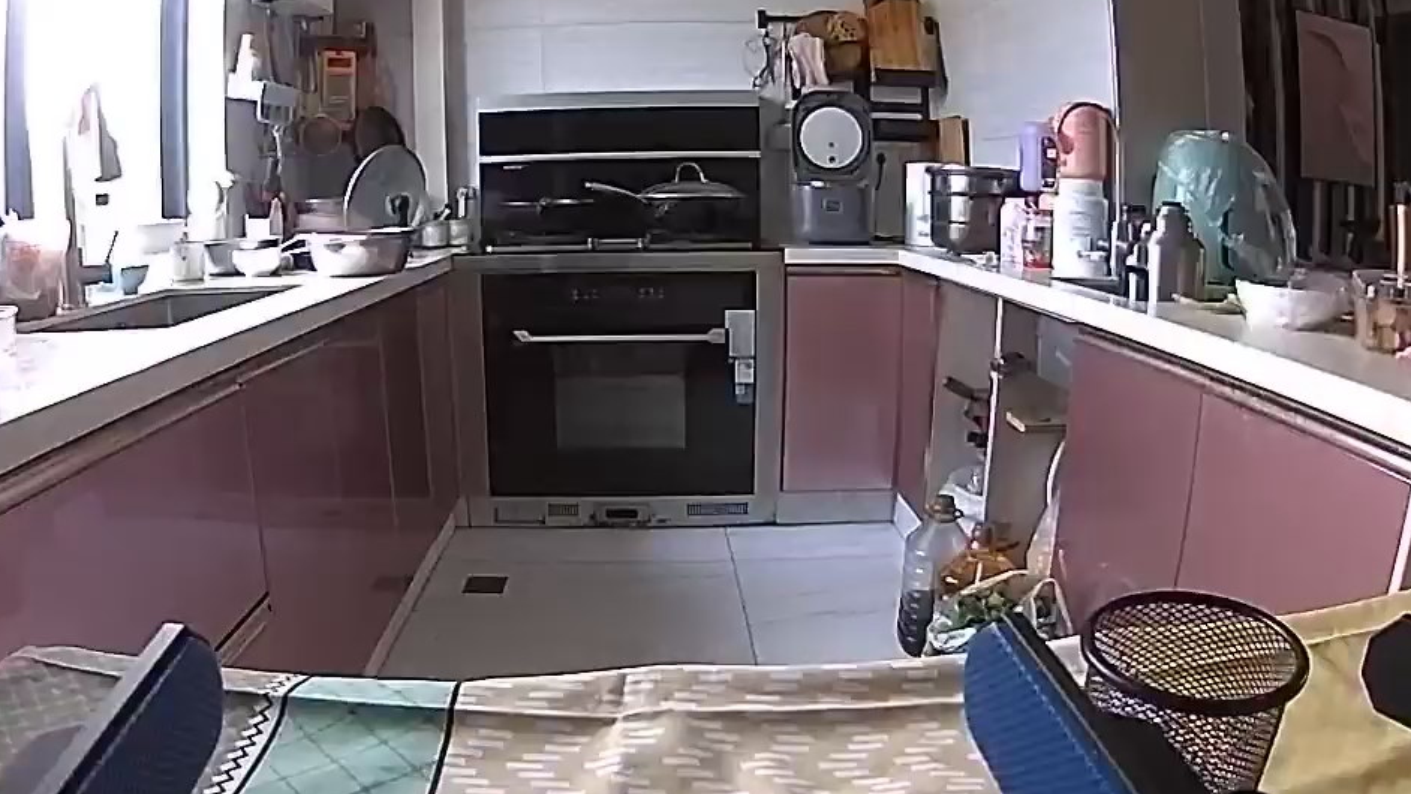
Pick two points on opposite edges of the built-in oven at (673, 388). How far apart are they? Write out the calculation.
Real size: about 81.6 cm
Opposite edges: (485, 390), (776, 387)
Apparent size = sqrt((776 - 485)^2 + (390 - 387)^2) = 291 px
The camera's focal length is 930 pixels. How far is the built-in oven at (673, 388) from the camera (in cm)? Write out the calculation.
Distance = focal length * real size / apparent size = 930 * 81.6 / 291 = 260.8 cm
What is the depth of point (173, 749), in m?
0.089
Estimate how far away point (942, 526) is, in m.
1.817
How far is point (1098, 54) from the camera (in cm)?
175.7
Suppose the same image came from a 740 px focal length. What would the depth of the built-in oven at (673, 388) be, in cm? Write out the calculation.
Distance = focal length * real size / apparent size = 740 * 81.6 / 291 = 207.5 cm
